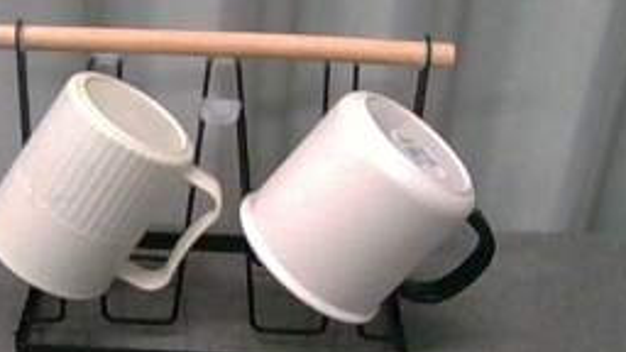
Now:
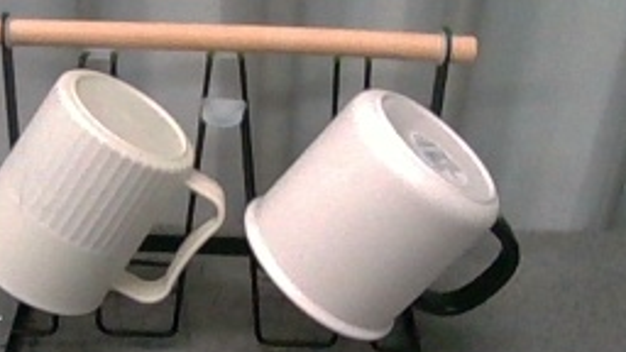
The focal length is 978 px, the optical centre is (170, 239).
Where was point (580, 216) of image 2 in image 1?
[560, 218]
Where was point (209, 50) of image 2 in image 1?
[208, 55]
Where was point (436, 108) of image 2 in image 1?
[418, 111]
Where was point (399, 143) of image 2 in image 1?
[382, 138]
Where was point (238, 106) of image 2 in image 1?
[234, 105]
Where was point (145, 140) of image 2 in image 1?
[148, 136]
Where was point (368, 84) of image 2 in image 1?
[355, 87]
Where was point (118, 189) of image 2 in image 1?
[123, 181]
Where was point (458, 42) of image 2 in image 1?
[438, 48]
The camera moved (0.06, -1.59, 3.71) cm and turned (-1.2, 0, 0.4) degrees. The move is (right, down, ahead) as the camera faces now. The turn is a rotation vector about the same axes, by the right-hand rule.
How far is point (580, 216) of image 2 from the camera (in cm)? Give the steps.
Same point in image 1: (560, 218)
Lens distortion: small
Corrected for the turn = (560, 218) rotated by (1.2, 0, -0.4) degrees = (560, 195)
Shift in y = 195 - 216 = -21 px
Pixels from centre = 195 - 239 = -44 px
Depth = (focal length * move down - pixels from centre * move ahead) / shift = (978 * (-1.59) - (-44) * 3.71) / (-21) = (-1555.02 - (-163.24)) / (-21) = -1391.78 / (-21) = 66.3 cm
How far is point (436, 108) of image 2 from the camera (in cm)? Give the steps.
Same point in image 1: (418, 111)
Lens distortion: small
Corrected for the turn = (418, 111) rotated by (1.2, 0, -0.4) degrees = (418, 88)
Shift in y = 88 - 108 = -20 px
Pixels from centre = 88 - 239 = -151 px
Depth = (focal length * move down - pixels from centre * move ahead) / shift = (978 * (-1.59) - (-151) * 3.71) / (-20) = (-1555.02 - (-560.21)) / (-20) = -994.81 / (-20) = 49.7 cm
